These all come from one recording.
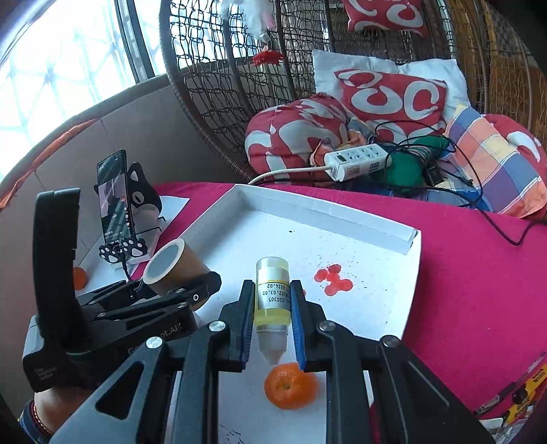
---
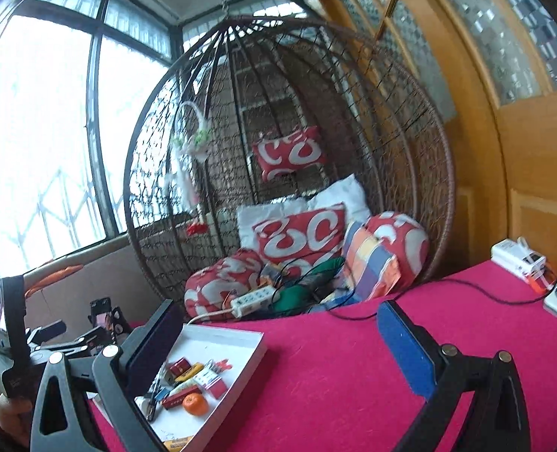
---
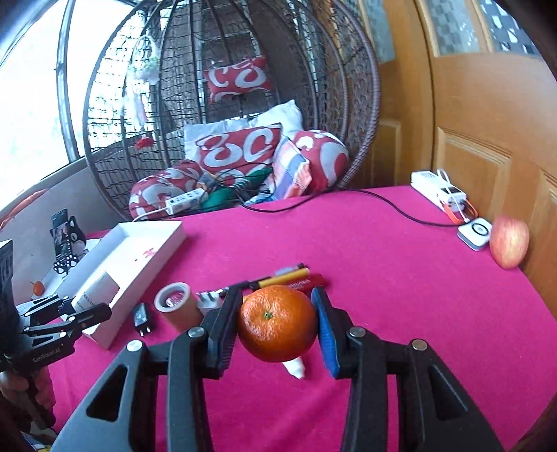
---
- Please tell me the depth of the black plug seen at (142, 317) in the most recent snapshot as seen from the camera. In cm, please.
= 24.3
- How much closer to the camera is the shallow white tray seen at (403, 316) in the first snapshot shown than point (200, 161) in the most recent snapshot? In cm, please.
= 71.4
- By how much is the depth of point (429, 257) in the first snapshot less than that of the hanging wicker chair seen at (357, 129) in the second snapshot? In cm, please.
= 69.5
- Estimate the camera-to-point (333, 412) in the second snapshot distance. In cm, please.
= 22.8
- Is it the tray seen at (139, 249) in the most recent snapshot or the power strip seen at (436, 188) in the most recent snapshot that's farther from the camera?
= tray
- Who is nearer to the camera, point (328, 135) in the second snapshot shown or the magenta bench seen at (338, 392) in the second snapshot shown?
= magenta bench seen at (338, 392) in the second snapshot shown
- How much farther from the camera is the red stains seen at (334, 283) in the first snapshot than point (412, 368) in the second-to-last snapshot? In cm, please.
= 13.4
